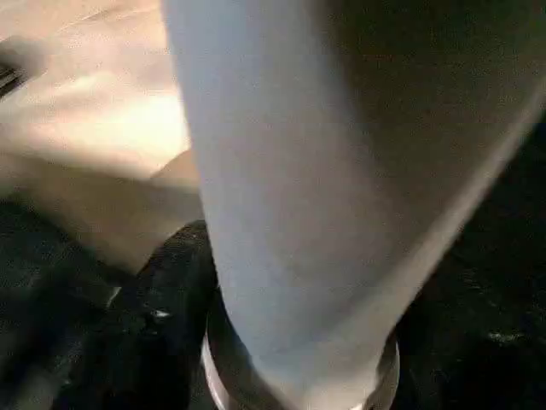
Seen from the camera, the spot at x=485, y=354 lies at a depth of 6.1 cm.
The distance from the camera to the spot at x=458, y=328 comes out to 6.6 cm.
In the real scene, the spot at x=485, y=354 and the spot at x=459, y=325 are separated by 0.7 cm, point to point.
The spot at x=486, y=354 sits 6.1 cm from the camera.
